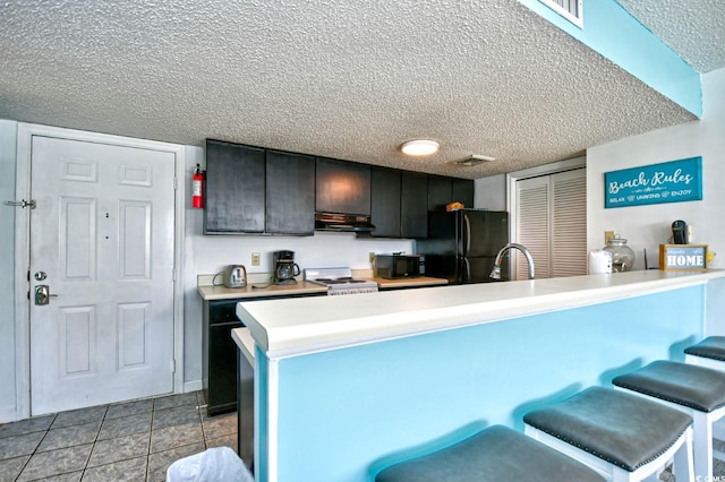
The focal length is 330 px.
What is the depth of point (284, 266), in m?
3.158
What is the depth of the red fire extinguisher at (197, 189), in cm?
282.2
